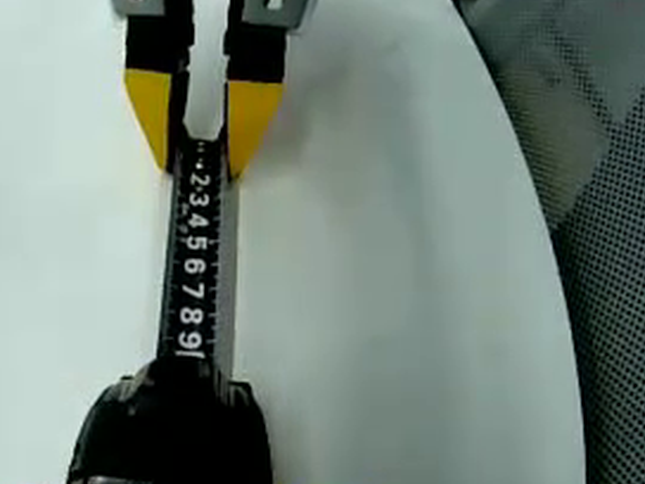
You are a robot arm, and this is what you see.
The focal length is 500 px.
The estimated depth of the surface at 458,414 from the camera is 192 mm.
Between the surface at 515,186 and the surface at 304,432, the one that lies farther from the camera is the surface at 515,186.
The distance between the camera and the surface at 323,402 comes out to 183 mm.
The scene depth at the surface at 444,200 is 244 mm.
